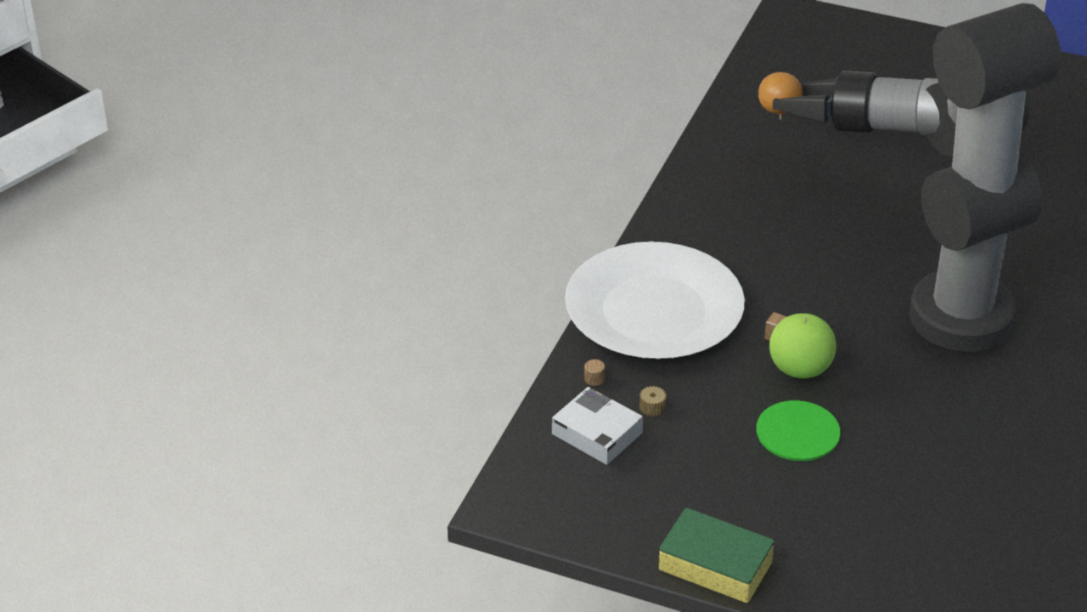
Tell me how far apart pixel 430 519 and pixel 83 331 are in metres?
0.766

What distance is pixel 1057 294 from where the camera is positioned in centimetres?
272.4

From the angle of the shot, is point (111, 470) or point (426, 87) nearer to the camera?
point (111, 470)

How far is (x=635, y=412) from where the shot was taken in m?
2.511

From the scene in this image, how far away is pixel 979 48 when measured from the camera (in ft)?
7.784

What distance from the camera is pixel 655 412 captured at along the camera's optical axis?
2.547 metres

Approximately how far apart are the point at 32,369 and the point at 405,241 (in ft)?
2.318

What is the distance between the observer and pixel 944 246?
2563 millimetres

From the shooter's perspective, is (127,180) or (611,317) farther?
(127,180)

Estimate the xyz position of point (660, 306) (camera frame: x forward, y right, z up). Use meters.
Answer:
(2.700, 0.153, -0.001)

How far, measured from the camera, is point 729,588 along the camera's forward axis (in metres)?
2.316

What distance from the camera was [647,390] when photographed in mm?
2553

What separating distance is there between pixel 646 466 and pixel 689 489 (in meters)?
0.062

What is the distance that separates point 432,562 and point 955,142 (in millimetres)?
1118

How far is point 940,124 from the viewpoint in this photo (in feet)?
9.235

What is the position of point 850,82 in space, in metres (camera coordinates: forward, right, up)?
(2.858, 0.425, 0.310)

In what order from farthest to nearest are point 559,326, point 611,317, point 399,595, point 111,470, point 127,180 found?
point 127,180, point 559,326, point 111,470, point 399,595, point 611,317
